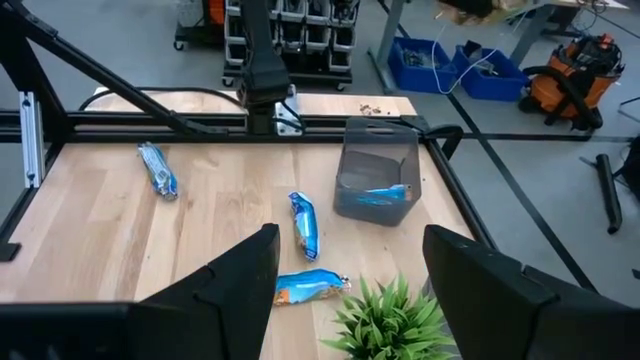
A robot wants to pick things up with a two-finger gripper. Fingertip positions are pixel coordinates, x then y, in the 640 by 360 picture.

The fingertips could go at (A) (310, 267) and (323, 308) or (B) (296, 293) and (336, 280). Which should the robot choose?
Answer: A

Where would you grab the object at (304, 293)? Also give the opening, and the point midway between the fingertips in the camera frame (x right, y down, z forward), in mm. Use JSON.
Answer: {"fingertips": [[309, 267], [312, 311]], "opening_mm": 65, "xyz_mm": [-15, 151, 459]}

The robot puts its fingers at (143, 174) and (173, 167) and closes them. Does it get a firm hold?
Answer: Yes

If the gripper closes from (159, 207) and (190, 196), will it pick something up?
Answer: No

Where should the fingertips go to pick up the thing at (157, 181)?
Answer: [[145, 178], [174, 168]]

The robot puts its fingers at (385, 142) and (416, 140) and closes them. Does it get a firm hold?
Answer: No

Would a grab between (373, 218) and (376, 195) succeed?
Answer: Yes

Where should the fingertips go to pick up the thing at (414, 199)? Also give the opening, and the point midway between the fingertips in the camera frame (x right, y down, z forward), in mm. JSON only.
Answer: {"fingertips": [[399, 166], [422, 172]], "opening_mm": 45, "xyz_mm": [167, -23, 606]}

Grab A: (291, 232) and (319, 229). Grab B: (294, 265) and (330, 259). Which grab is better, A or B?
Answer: A

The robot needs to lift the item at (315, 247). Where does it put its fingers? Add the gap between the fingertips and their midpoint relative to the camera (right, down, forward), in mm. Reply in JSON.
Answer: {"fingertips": [[288, 230], [321, 226]], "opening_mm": 55, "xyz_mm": [-26, 75, 528]}

